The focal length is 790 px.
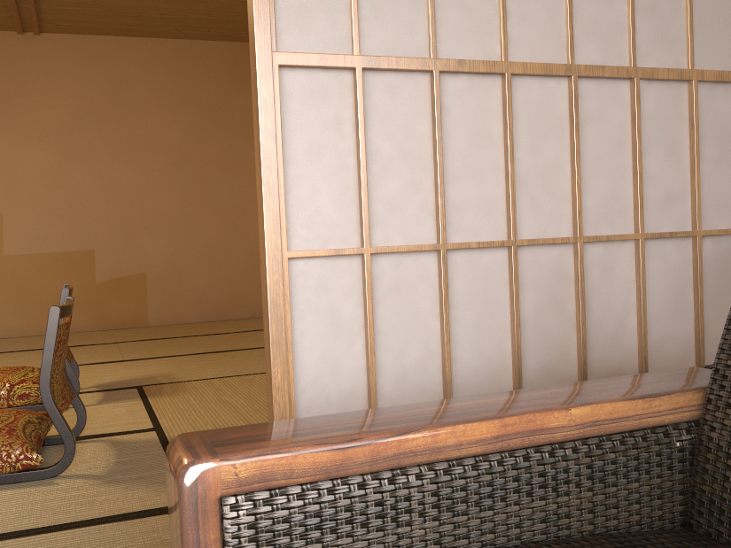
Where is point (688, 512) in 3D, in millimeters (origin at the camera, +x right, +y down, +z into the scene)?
(386, 285, 938)

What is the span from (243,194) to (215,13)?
5.38 ft

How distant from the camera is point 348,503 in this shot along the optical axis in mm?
787

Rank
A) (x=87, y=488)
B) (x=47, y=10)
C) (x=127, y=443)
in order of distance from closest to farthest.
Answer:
(x=87, y=488) < (x=127, y=443) < (x=47, y=10)

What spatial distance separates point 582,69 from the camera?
4.46ft

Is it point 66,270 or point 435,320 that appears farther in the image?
point 66,270

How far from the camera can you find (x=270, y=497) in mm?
763

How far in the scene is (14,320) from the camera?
6.51 m

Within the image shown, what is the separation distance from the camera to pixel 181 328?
6.58 m

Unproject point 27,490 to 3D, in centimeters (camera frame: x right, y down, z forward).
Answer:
(-102, 65, 239)

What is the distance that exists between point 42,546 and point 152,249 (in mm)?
5121

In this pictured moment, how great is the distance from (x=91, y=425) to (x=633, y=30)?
104 inches

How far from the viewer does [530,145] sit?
9.72 feet

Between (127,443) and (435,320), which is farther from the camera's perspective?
(127,443)

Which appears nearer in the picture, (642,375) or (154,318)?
(642,375)

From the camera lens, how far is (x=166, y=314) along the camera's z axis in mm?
6926

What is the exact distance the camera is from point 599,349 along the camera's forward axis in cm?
302

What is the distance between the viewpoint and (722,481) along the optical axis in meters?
0.86

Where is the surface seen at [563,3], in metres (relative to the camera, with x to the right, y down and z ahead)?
(0.73, -1.00, 2.88)

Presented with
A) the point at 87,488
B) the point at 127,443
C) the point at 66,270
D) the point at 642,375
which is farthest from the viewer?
the point at 66,270

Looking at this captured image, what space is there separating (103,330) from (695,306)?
5989mm

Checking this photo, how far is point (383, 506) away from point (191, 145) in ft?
21.3

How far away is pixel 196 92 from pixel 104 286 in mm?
1874
